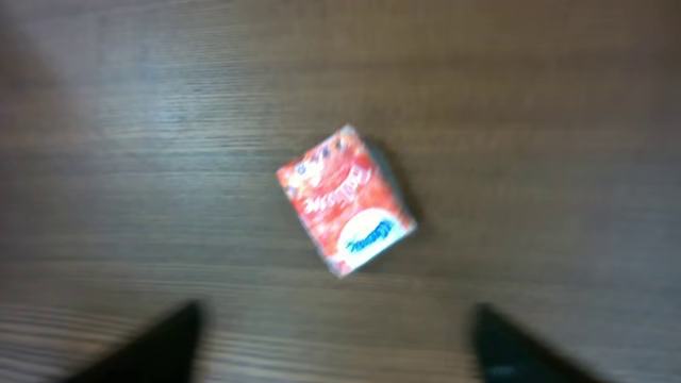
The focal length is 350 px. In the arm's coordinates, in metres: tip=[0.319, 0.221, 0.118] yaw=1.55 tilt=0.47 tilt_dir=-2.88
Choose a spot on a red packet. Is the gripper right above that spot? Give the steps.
Red packet: pixel (353, 214)
Spot straight below the gripper: (362, 255)
Offset right in the image ≈ -0.005 m
Offset up in the image ≈ 0.023 m
Image right, in the arm's axes = (cos(yaw), sin(yaw)) = (cos(1.55), sin(1.55)) = (0.021, 1.000)
Image up, in the arm's axes = (-sin(yaw), cos(yaw)) = (-1.000, 0.021)
Move = offset right × image right + offset up × image up = -0.005 × (0.021, 1.000) + 0.023 × (-1.000, 0.021) = (-0.023, -0.005) m
Goal = tip + move = (0.319, 0.221) + (-0.023, -0.005) = (0.296, 0.216) m
Length of the move = √((-0.023)² + (-0.005)²) = 0.024 m
Lined up (within 0.02 m)? 0.024 ≥ 0.02, so no
